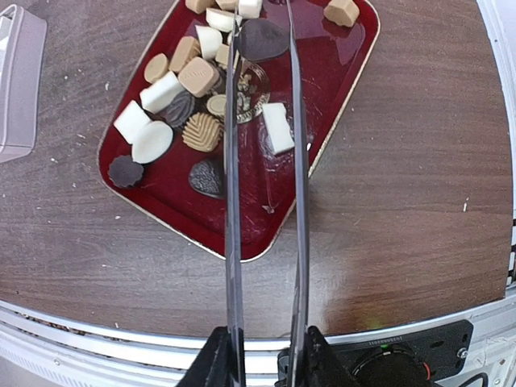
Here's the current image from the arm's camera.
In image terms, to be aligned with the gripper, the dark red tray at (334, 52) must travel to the left.
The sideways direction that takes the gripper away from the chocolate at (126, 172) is right.
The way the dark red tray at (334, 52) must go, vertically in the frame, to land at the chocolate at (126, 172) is down.
